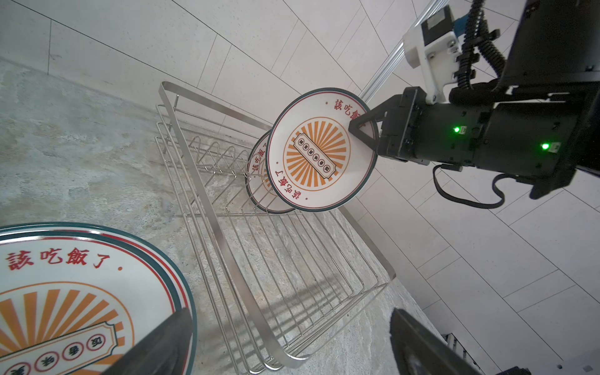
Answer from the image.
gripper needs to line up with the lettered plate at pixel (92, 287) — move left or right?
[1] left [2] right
1

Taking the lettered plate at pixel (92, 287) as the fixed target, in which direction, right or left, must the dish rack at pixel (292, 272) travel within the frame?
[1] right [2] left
2

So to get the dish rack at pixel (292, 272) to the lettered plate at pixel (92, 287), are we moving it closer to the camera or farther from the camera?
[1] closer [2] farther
1

